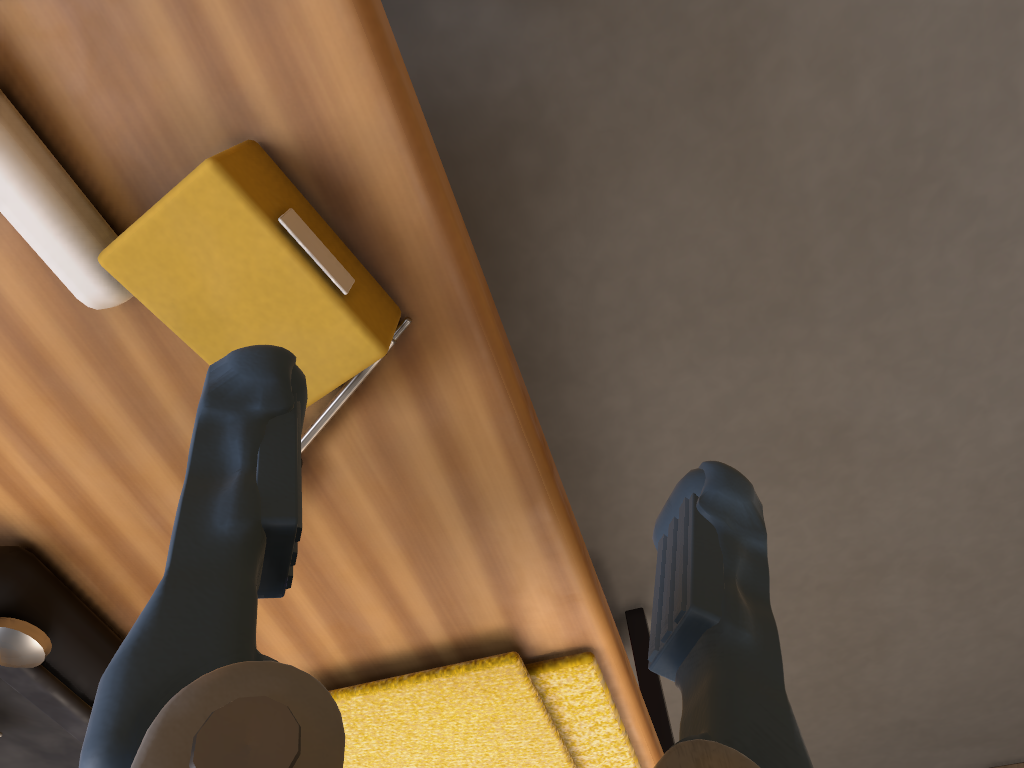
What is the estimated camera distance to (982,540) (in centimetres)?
149.4

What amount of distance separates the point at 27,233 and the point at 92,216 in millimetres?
32

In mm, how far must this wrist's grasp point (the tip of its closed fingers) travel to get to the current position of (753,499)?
50

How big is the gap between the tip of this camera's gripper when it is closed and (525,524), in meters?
0.38

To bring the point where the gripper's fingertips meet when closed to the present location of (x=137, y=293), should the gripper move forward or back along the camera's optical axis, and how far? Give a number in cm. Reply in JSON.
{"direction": "forward", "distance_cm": 20.0}

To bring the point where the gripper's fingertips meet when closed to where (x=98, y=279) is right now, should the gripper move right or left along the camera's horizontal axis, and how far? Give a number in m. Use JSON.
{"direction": "left", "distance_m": 0.229}

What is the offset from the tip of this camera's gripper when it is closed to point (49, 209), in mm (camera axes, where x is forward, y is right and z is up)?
(204, -243, 106)

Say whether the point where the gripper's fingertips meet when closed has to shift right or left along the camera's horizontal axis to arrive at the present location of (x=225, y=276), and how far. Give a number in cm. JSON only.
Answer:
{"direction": "left", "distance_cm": 14.5}

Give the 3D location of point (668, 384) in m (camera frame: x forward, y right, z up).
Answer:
(1.263, 0.323, -0.001)

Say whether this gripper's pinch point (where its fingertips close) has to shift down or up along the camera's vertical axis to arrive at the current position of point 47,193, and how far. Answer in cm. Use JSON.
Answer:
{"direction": "up", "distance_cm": 11.4}

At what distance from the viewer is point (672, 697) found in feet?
5.97

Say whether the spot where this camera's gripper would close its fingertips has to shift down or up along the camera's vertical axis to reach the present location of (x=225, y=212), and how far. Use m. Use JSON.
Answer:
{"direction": "up", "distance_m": 0.097}

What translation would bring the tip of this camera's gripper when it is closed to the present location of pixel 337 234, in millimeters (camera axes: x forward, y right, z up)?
(245, -101, 103)

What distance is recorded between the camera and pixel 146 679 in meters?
0.06

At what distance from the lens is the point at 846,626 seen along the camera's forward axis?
5.436 feet

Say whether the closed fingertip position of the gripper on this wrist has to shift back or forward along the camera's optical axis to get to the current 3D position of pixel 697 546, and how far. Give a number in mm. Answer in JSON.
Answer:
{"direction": "back", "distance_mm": 20}

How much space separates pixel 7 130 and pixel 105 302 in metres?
0.10

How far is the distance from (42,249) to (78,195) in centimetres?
3.6

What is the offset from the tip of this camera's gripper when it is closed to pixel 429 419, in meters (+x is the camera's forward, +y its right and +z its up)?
(0.314, -0.055, -0.012)

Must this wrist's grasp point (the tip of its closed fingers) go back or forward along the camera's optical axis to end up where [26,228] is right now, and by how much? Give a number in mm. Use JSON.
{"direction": "forward", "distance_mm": 207}
